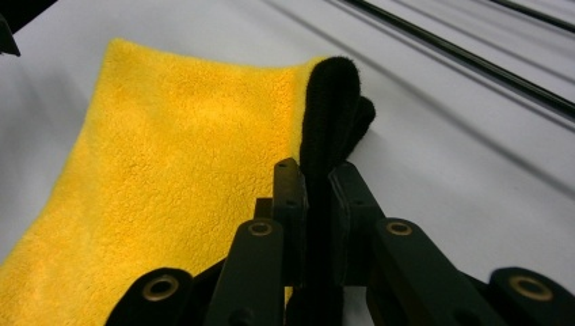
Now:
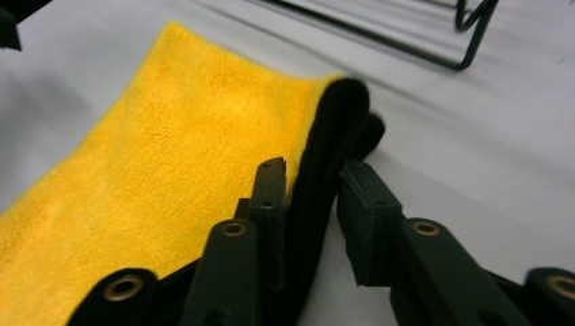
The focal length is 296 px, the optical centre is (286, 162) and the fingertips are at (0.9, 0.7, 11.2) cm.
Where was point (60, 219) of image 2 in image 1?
[50, 287]
